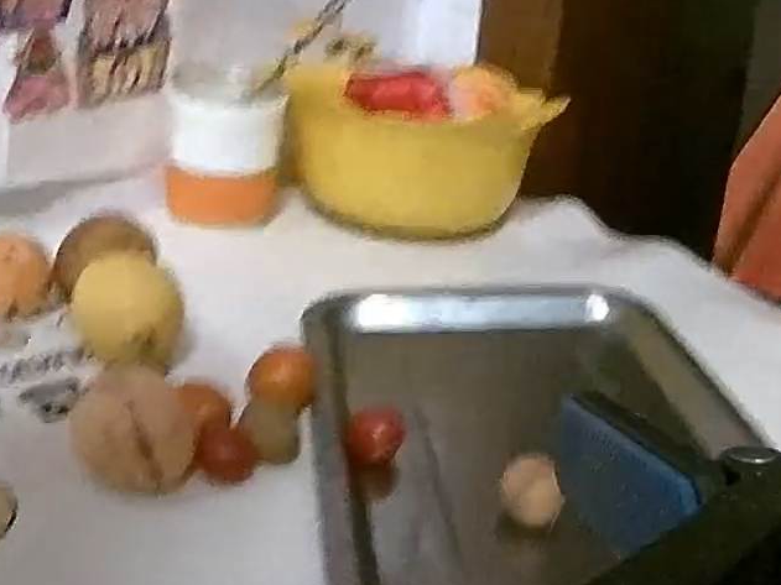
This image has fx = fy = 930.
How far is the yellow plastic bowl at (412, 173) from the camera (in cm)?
67.6
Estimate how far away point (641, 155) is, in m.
0.903
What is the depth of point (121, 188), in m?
0.665
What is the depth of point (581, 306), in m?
0.520
